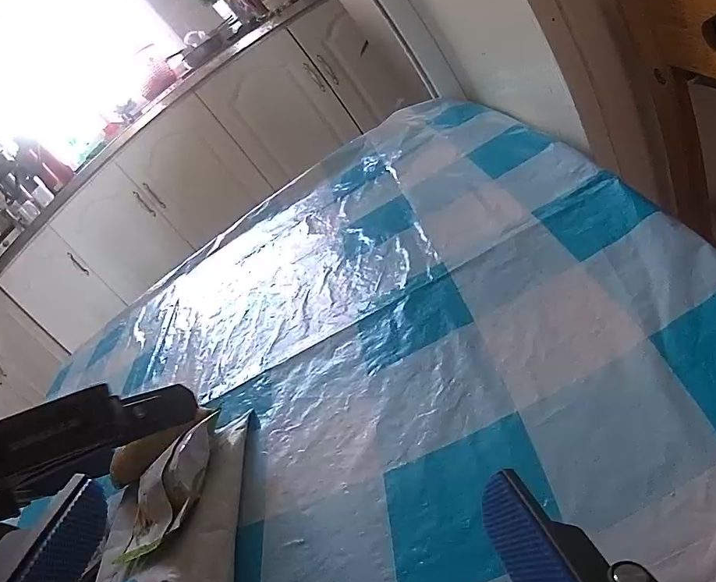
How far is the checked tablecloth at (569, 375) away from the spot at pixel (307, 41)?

About 67 inches.

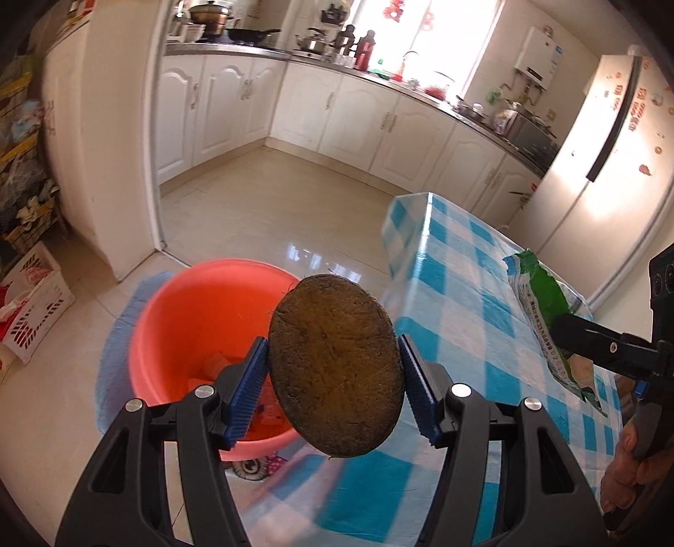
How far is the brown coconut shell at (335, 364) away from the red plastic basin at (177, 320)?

About 9 inches.

